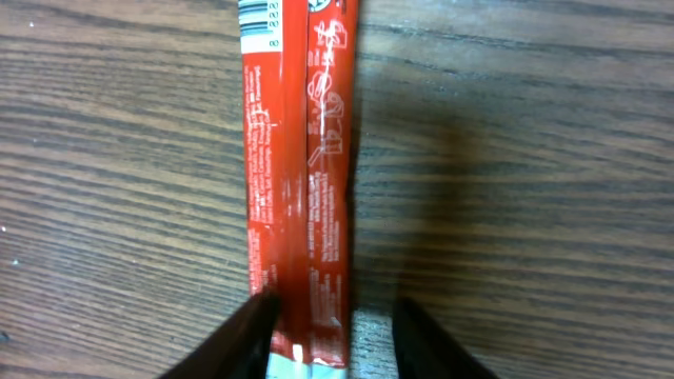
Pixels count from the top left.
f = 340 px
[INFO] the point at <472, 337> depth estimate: 0.094 m.
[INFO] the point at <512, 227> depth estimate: 0.086 m.
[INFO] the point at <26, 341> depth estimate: 0.131 m.
